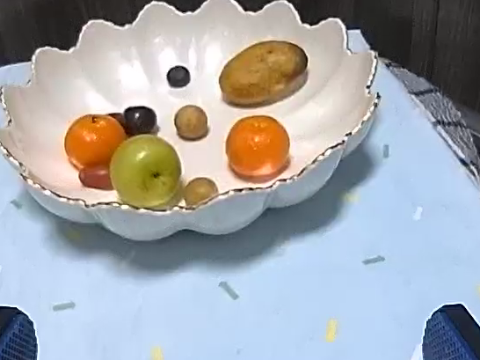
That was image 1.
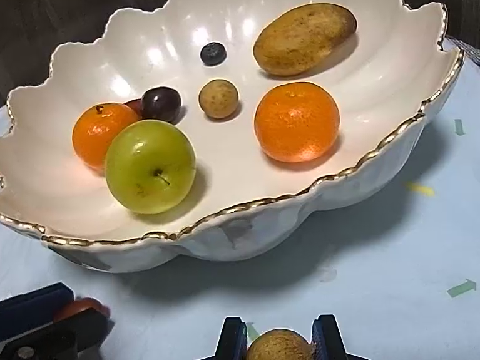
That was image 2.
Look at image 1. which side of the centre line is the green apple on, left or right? left
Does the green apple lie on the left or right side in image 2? left
